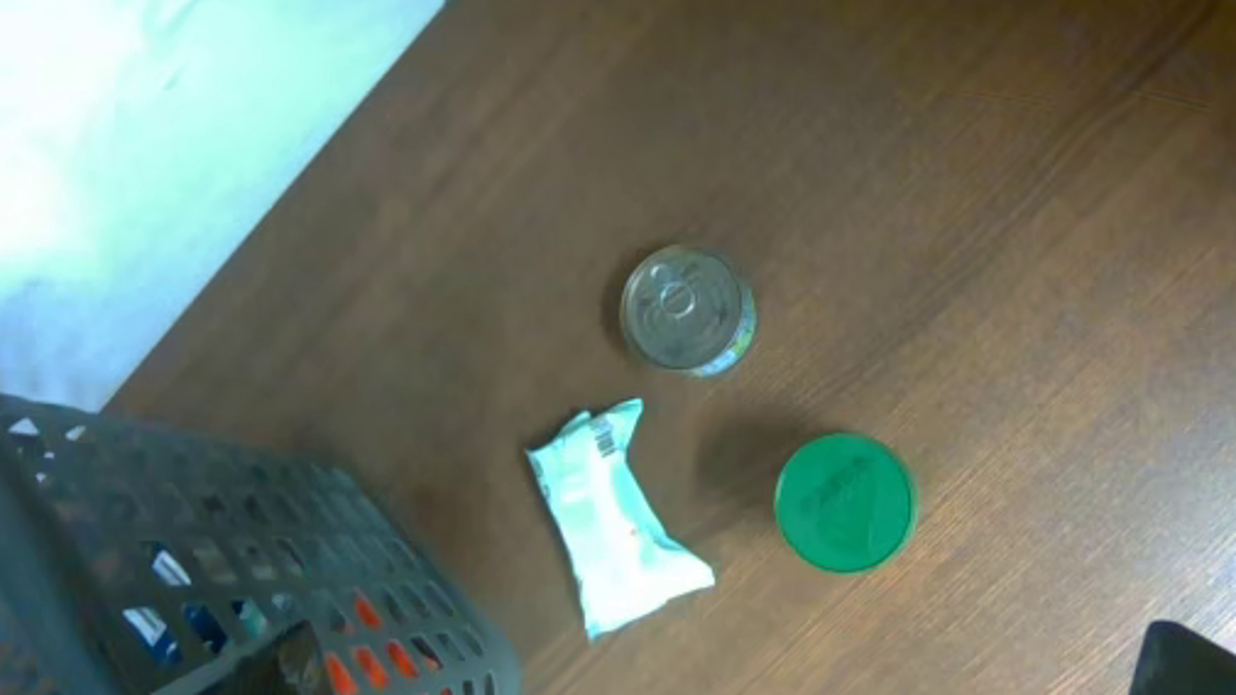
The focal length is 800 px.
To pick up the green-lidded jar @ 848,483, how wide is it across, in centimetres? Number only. 6.5
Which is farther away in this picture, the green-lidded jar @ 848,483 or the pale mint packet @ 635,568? pale mint packet
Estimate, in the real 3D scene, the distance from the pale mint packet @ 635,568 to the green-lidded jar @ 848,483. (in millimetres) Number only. 147
